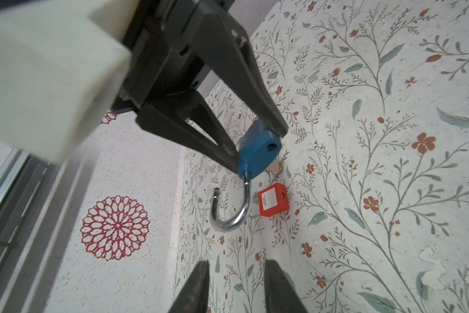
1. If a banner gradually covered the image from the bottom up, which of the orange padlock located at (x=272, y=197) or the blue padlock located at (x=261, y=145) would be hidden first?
the orange padlock
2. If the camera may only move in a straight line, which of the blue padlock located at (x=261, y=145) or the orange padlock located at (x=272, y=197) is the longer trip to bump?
the orange padlock
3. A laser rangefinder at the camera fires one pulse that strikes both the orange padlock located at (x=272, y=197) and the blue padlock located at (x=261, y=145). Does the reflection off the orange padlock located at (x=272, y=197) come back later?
yes
